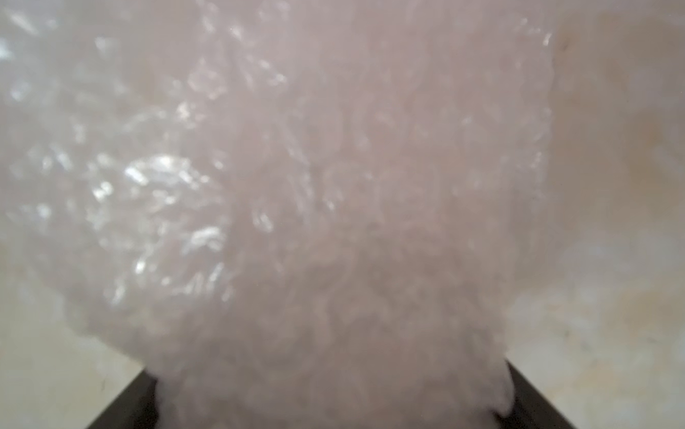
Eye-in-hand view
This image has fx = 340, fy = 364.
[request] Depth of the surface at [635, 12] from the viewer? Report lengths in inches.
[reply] 5.3 in
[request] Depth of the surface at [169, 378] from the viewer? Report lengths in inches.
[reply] 3.1 in
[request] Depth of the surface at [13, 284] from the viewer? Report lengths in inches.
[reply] 5.6 in
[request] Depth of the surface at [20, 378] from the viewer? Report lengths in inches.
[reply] 5.7 in
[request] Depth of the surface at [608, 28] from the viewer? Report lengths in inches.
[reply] 5.3 in
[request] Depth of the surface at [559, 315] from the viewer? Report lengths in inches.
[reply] 5.6 in
